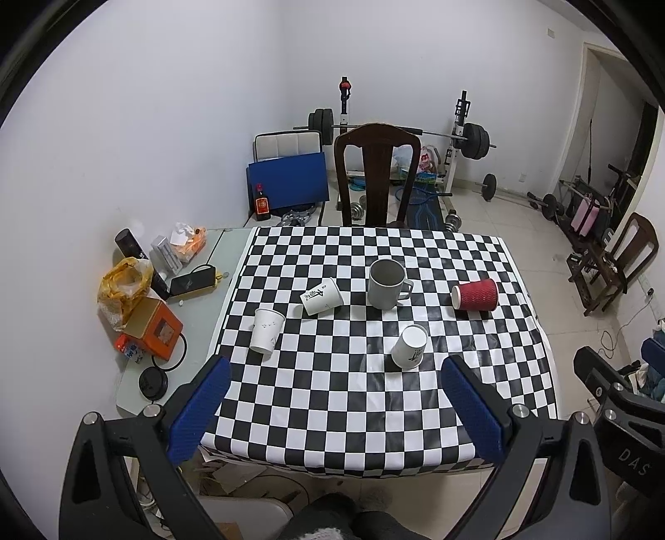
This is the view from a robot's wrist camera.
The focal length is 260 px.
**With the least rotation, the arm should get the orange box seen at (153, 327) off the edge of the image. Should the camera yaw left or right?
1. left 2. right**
2. right

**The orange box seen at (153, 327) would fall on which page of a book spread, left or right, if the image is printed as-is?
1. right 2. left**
2. left

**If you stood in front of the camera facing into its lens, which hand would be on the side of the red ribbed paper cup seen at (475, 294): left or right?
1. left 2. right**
1. left

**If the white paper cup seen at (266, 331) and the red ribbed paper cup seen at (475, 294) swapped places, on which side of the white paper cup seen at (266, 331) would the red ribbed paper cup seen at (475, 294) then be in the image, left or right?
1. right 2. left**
2. left

